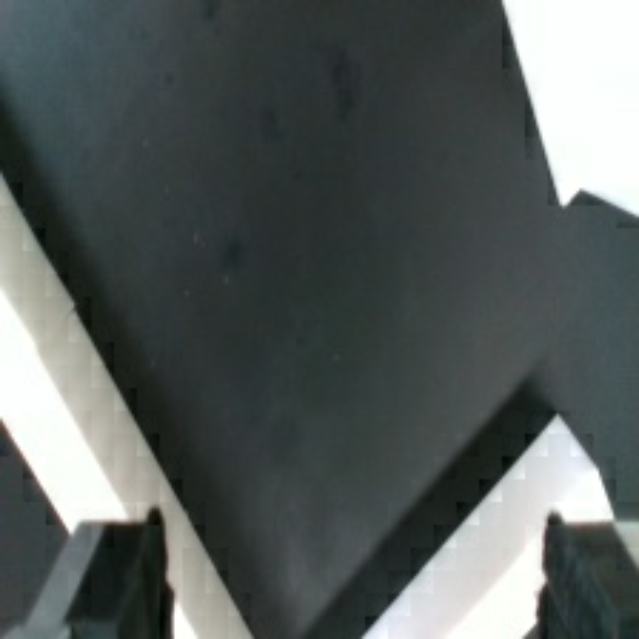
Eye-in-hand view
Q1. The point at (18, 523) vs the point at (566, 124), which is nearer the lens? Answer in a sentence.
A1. The point at (566, 124) is closest.

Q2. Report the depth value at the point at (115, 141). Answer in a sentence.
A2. It's about 7.0 inches away.

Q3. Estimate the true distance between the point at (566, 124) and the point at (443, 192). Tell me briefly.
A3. Somewhere around 1.9 inches.

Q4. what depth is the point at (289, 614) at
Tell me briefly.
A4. About 8.6 inches from the camera.

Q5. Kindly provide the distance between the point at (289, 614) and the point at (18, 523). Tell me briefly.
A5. Roughly 4.9 inches in a straight line.

